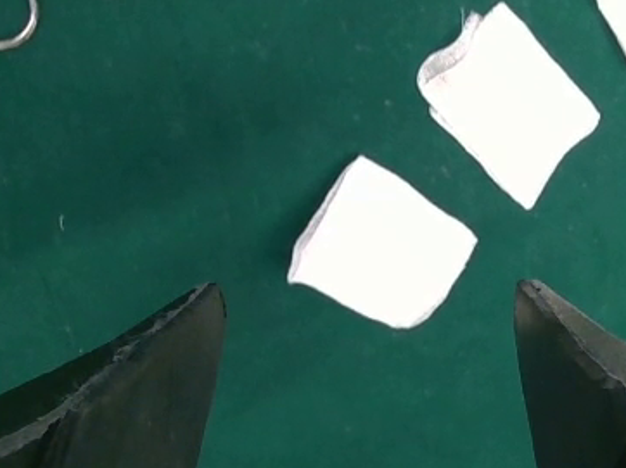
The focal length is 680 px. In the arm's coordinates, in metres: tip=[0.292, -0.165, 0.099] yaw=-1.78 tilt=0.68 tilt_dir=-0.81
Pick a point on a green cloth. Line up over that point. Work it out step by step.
Green cloth: pixel (59, 182)
Where the gripper would land: (272, 185)
Gap right in the picture ≈ -0.061 m
Gap up in the picture ≈ 0.009 m
Picture right, in the arm's axes = (cos(yaw), sin(yaw)) = (cos(-1.78), sin(-1.78)) = (-0.208, -0.978)
Picture up, in the arm's axes = (-sin(yaw), cos(yaw)) = (0.978, -0.208)
Move = gap right · picture right + gap up · picture up = -0.061 · (-0.208, -0.978) + 0.009 · (0.978, -0.208) = (0.021, 0.058) m
Goal = tip + move = (0.292, -0.165) + (0.021, 0.058) = (0.313, -0.107) m
Length of the move = √(0.021² + 0.058²) = 0.062 m
Lined up before moving (within 0.02 m)? 0.062 ≥ 0.02, so no
